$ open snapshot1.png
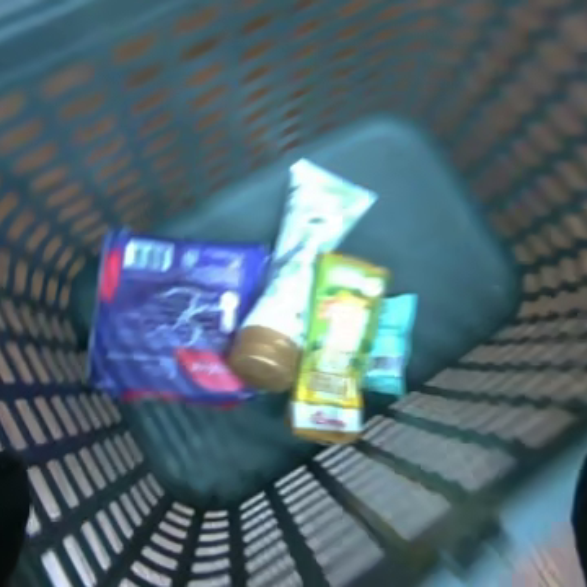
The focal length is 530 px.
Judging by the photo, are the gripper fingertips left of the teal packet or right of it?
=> Left
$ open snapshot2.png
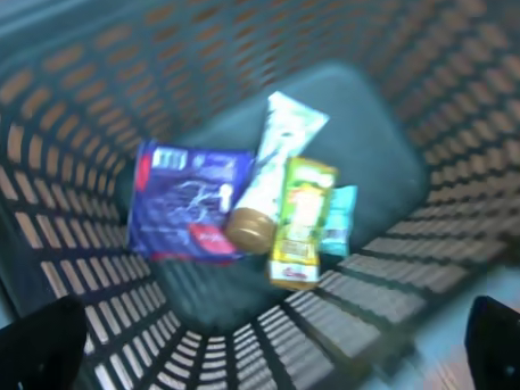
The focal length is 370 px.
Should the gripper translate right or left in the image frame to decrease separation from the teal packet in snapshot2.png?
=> Right
